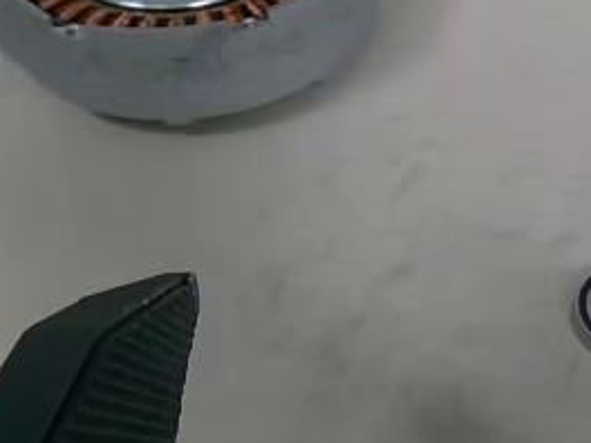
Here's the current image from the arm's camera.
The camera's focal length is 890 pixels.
deeper of the spot at (90, 439) and the spot at (509, 173) = spot at (509, 173)
straight-line distance the spot at (509, 173) to the spot at (119, 21) (m) = 0.089
real distance the spot at (90, 439) to the spot at (258, 211) (m) = 0.113
lens-to-spot at (280, 314) distance (m) = 0.169
camera-to-spot at (229, 77) distance (m) = 0.187
estimated depth of the spot at (119, 21) (m) = 0.192
